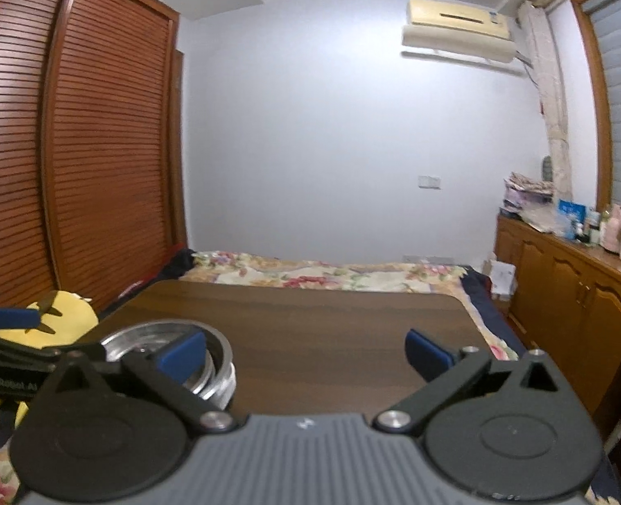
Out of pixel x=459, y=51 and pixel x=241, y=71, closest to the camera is pixel x=459, y=51.
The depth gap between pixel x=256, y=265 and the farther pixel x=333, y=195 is 69 centimetres.
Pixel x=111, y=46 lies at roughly 81 centimetres from the camera.
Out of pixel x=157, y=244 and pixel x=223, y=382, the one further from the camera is pixel x=157, y=244.
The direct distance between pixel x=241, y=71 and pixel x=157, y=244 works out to 165 centimetres.
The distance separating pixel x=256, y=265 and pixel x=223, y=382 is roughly 135 centimetres.
